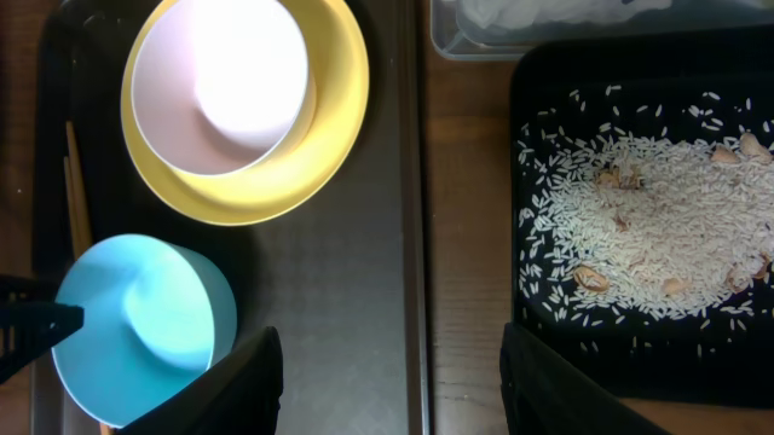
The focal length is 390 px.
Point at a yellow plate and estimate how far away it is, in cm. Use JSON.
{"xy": [243, 198], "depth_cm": 28.0}
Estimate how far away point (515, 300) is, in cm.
24.2
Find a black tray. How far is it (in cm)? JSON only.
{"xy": [668, 67], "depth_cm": 22.1}
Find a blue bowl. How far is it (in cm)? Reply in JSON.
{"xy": [149, 289], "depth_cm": 29.0}
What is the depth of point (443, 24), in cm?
25.4
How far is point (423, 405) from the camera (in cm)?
24.9
